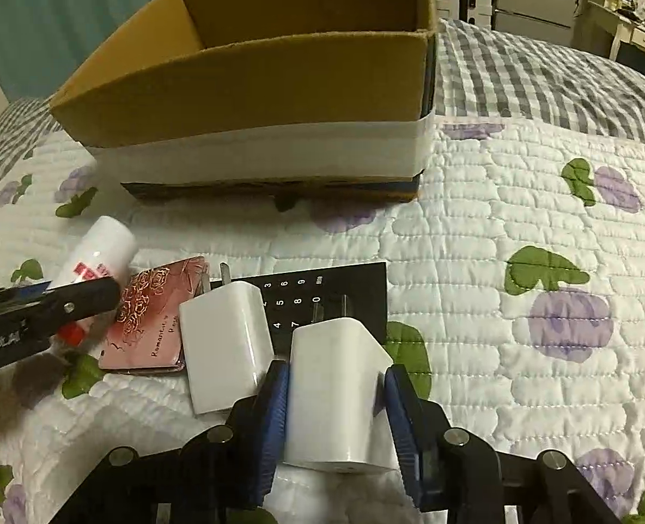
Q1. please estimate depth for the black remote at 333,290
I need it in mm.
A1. I'd estimate 152 millimeters.

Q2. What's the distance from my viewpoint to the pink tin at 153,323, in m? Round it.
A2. 0.16 meters or so.

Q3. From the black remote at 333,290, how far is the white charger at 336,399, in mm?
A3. Just about 67 millimeters.

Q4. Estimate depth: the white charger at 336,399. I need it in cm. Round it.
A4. 9 centimeters from the camera.

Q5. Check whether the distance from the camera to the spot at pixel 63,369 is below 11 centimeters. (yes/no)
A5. no

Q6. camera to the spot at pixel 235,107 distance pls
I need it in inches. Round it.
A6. 5 inches.

